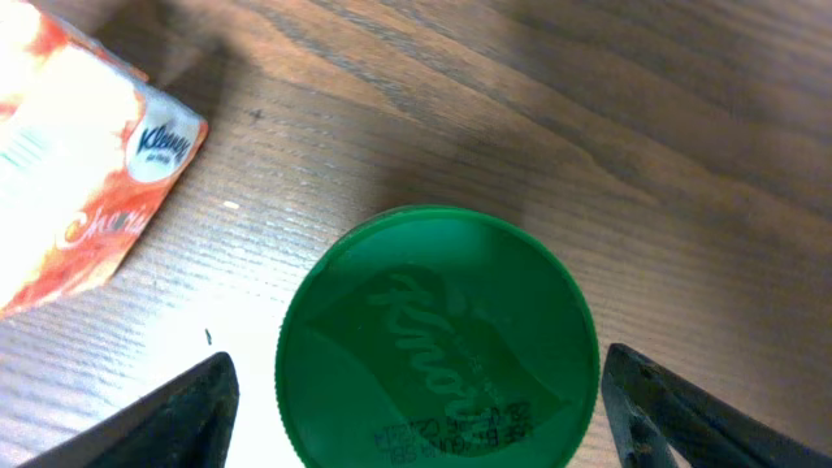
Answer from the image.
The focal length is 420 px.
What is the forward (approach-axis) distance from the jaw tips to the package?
3.7 cm
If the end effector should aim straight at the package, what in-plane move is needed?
left by 8.1 cm / up by 4.8 cm
